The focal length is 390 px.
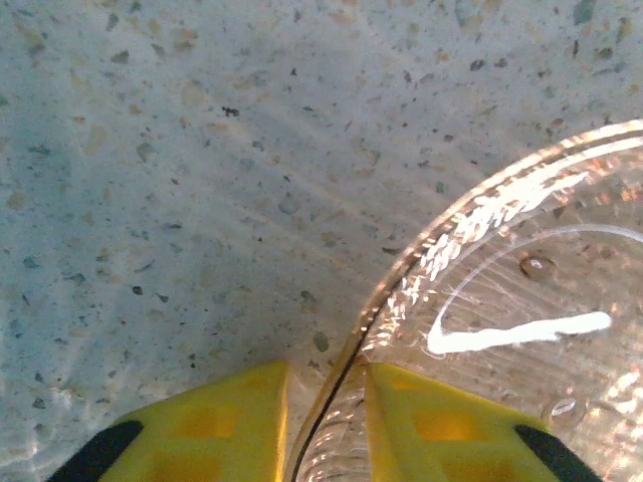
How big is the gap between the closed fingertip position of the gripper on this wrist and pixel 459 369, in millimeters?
34

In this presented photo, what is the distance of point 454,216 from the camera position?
0.275 ft

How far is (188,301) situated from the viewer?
8.2cm

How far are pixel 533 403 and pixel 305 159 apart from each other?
92mm

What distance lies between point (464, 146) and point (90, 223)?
0.075 metres

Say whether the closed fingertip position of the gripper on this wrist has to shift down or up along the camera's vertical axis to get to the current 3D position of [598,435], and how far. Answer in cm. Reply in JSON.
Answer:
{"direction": "down", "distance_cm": 2.4}

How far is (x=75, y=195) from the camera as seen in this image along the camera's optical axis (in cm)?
7.2

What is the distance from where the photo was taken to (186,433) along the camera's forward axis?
6.4 cm

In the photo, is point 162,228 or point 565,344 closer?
point 162,228

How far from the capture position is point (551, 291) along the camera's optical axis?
9.4 centimetres

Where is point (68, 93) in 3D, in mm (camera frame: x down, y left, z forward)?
(-25, 43, 66)

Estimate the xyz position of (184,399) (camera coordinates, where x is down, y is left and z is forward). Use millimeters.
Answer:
(29, 25, 71)

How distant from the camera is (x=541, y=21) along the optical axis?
72 mm

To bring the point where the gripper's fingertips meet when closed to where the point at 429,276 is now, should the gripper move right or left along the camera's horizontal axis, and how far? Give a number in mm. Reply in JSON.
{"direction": "right", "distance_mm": 23}

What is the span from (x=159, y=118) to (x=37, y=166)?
0.023 meters

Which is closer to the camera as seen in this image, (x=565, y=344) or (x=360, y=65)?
(x=360, y=65)

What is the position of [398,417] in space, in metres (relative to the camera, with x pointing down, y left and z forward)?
(0.030, -0.013, 0.066)

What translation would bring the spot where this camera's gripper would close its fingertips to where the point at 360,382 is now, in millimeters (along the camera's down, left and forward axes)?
(1, -8, 3)

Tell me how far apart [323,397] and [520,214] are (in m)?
0.063

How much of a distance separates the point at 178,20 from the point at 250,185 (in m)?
0.030

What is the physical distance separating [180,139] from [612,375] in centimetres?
12.6

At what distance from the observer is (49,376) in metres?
0.084

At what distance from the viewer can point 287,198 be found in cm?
7.7

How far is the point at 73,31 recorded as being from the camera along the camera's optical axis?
63mm
